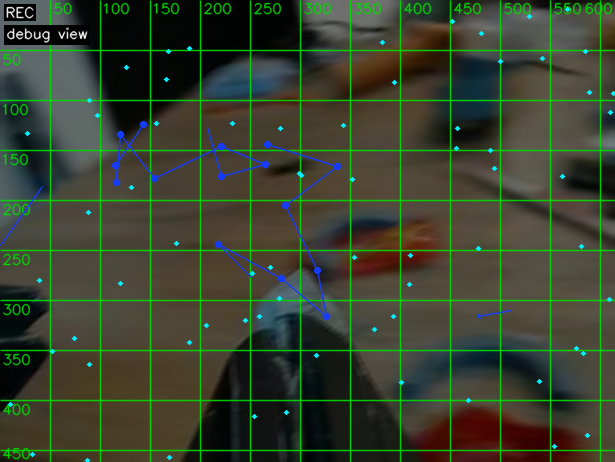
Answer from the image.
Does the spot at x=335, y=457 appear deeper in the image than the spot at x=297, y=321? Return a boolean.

false

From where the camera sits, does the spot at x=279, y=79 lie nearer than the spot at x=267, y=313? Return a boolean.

false

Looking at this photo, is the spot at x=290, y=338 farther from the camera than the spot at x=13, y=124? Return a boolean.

false

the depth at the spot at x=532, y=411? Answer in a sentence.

The depth is 25.8 cm.

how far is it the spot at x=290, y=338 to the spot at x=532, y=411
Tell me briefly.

approx 18.5 cm

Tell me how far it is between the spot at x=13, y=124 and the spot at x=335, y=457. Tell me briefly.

Estimated: 92.8 cm.

